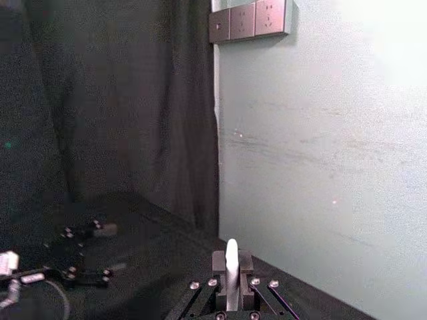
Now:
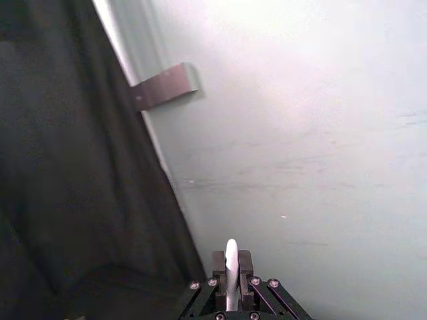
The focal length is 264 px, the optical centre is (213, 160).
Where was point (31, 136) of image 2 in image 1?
[97, 29]
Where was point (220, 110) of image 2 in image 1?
[307, 64]
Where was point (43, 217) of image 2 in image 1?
[83, 120]
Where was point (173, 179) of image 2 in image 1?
[221, 128]
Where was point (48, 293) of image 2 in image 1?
[67, 197]
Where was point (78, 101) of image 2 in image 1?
[153, 9]
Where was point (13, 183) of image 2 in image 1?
[66, 72]
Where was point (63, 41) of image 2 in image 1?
out of view
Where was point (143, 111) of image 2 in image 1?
[215, 45]
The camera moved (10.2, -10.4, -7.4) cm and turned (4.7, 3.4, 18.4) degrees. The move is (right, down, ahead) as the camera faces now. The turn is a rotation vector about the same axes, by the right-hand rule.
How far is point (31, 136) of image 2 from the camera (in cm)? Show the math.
Same point in image 1: (97, 29)
Lens distortion: small
With the camera's turn undone = (97, 29) rotated by (-4.7, -3.4, -18.4) degrees = (49, 96)
Disparity in y = 96 − 136 = -40 px
Pixels from centre = 96 − 160 = -64 px
Depth = (focal length × move down − pixels from centre × move ahead) ÷ disparity = (264 × (-10.4) − (-64) × (-7.4)) ÷ (-40) = (-2745.6 − 473.6) ÷ (-40) = -3219.2 ÷ (-40) = 80.5 cm
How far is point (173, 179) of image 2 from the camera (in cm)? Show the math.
Same point in image 1: (221, 128)
Lens distortion: small
With the camera's turn undone = (221, 128) rotated by (-4.7, -3.4, -18.4) degrees = (199, 151)
Disparity in y = 151 − 179 = -28 px
Pixels from centre = 151 − 160 = -9 px
Depth = (focal length × move down − pixels from centre × move ahead) ÷ disparity = (264 × (-10.4) − (-9) × (-7.4)) ÷ (-28) = (-2745.6 − 66.6) ÷ (-28) = -2812.2 ÷ (-28) = 100.4 cm
